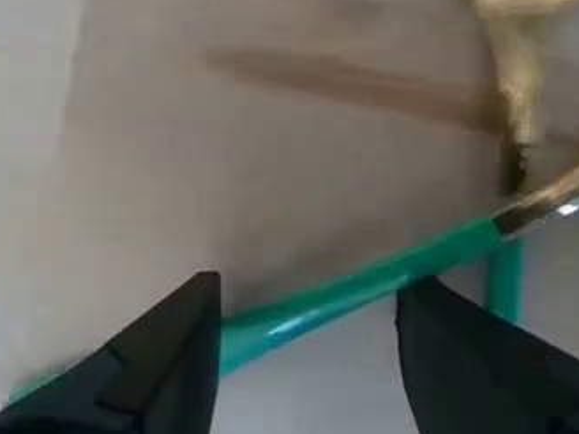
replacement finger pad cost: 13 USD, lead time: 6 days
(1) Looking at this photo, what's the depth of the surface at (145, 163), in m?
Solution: 0.114 m
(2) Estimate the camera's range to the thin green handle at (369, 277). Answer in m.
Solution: 0.101 m
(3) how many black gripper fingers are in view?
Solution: There are two black gripper fingers in view.
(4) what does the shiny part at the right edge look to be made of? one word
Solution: Metal
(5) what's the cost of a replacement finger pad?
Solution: 13 USD
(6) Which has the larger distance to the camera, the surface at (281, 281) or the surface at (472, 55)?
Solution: the surface at (281, 281)
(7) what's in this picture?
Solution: A close, blurry view of a slim green rod with a shiny gold-coloured end between two black gripper fingers, with another green and gold piece behind it on a pale surface.
